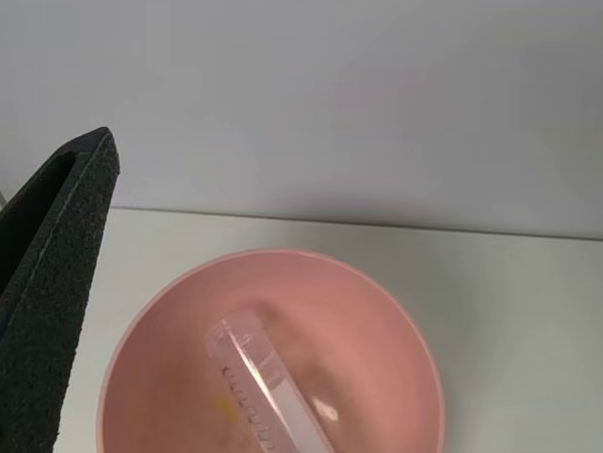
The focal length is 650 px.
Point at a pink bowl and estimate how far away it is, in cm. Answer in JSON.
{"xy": [372, 352], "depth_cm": 33.3}
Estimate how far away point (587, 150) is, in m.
0.355
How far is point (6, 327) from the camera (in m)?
0.075
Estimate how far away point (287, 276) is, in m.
0.337
